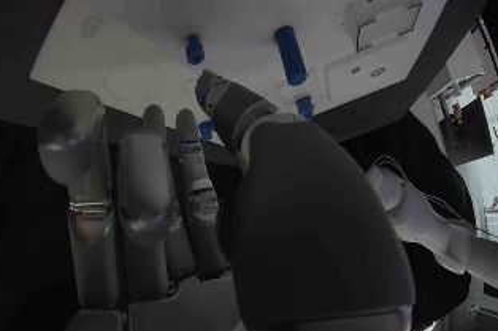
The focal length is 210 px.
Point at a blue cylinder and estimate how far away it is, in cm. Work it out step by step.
Location: (286, 40)
Endpoints: (282, 27), (299, 84)
Size in the image = sqrt((299 - 282)^2 + (84 - 27)^2) = 59 px
Actual size: about 4.1 cm
Distance = focal length * actual size / size in the image = 210 * 4.1 / 59 = 14.6 cm
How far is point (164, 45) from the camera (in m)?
0.147
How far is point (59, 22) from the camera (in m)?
0.107
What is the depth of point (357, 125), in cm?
58.3
